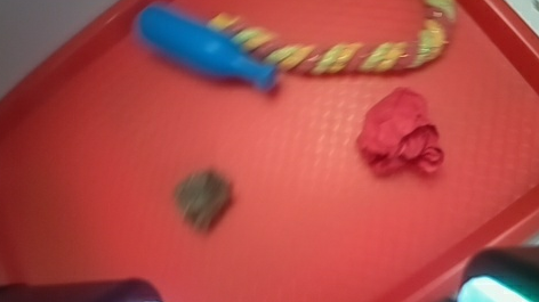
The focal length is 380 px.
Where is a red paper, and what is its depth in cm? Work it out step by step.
Location: (399, 137)
Edge pixels: (360, 151), (431, 124)
Size in the image = sqrt((431 - 360)**2 + (151 - 124)**2) = 76 px
Actual size ~ 4.4 cm
Depth = focal length * actual size / size in the image = 380 * 4.4 / 76 = 22.0 cm
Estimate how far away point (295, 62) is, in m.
0.249
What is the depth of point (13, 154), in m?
0.288
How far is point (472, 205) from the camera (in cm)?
23.2
